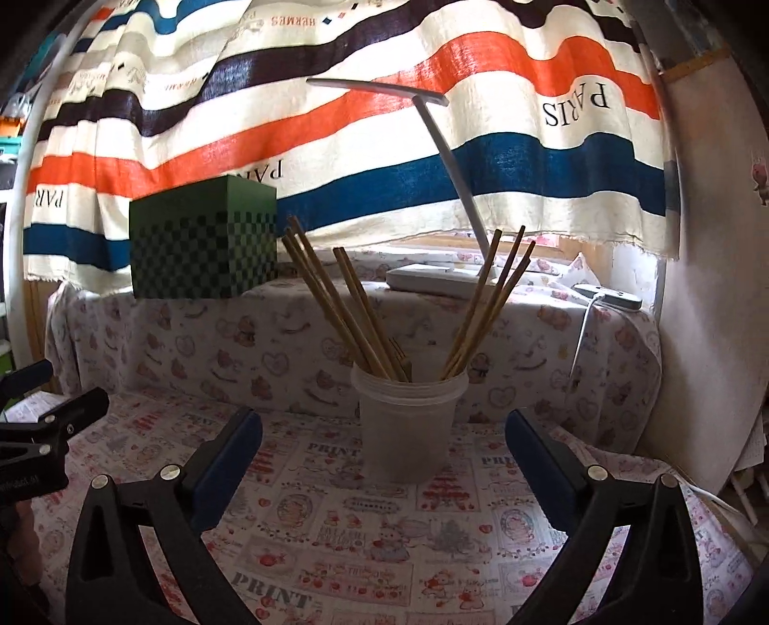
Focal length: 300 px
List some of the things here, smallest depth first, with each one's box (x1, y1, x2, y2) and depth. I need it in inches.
1. translucent plastic bucket: [351, 356, 468, 483]; 8.4 in
2. wooden chopstick: [443, 241, 535, 379]; 9.3 in
3. wooden chopstick: [441, 229, 502, 377]; 10.2 in
4. green checkered box: [129, 175, 277, 299]; 10.3 in
5. wooden chopstick: [333, 248, 408, 382]; 10.8 in
6. white power strip: [572, 284, 643, 311]; 10.8 in
7. white desk lamp: [307, 78, 489, 299]; 11.3 in

